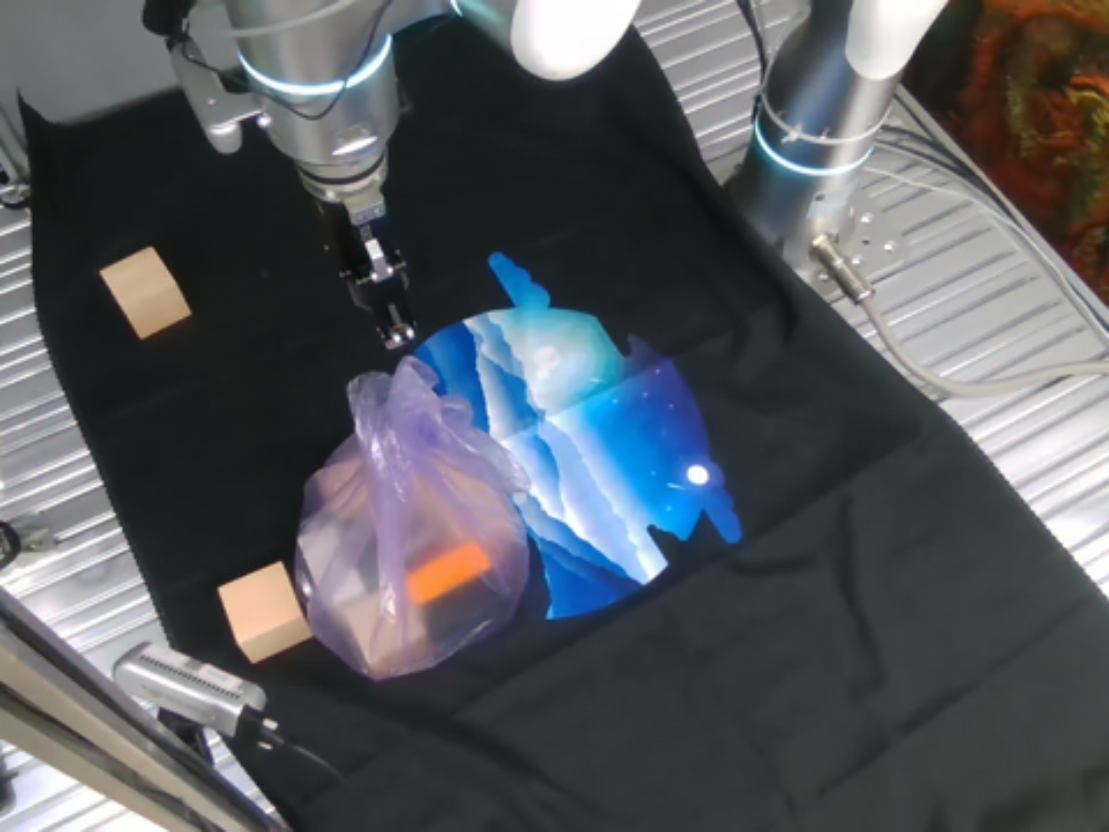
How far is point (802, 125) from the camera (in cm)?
103.7
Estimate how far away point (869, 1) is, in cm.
88.0
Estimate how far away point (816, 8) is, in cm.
93.8
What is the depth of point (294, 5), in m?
0.62
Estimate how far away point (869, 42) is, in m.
0.92
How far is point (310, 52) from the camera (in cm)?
65.4
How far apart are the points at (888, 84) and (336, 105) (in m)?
0.55
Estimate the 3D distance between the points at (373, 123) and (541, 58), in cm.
14.9
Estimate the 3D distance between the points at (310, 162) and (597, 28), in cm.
22.8
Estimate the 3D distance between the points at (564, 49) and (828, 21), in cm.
40.2
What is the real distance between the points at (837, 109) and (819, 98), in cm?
2.1
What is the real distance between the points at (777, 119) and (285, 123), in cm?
53.8
